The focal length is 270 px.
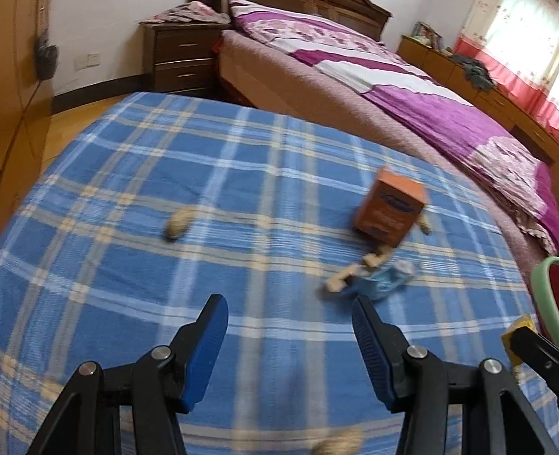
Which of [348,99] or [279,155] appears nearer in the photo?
[279,155]

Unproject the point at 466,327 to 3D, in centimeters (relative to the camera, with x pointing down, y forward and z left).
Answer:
(8.7, 18.0, -16.0)

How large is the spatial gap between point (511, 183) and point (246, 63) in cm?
124.4

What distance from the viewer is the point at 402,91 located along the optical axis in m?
0.848

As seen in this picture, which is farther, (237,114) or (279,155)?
(237,114)

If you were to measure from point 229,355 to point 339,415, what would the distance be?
0.072m

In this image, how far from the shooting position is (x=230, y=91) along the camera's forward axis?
4.503 ft

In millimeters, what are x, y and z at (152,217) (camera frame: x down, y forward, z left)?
(-8, 185, 94)

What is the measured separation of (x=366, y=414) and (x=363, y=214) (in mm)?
147

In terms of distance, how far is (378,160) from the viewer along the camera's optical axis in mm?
326

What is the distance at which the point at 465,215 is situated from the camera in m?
0.301

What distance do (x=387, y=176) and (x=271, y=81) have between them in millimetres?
1073

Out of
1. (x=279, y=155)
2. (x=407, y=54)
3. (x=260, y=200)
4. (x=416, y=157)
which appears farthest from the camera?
(x=407, y=54)

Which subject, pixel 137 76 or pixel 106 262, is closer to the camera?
pixel 106 262

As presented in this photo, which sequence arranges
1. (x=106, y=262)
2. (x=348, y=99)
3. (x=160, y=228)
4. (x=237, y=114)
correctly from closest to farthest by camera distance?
(x=106, y=262)
(x=160, y=228)
(x=237, y=114)
(x=348, y=99)

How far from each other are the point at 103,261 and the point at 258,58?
124.4cm

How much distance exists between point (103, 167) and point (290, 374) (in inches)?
8.97

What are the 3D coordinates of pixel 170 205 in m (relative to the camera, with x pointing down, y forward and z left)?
(-0.017, 0.195, 0.084)

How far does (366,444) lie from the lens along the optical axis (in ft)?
0.363

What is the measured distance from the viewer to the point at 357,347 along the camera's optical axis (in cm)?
15.4

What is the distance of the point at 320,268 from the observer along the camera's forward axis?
0.625 feet

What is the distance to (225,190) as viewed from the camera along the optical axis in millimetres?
220

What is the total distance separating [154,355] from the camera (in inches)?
2.82
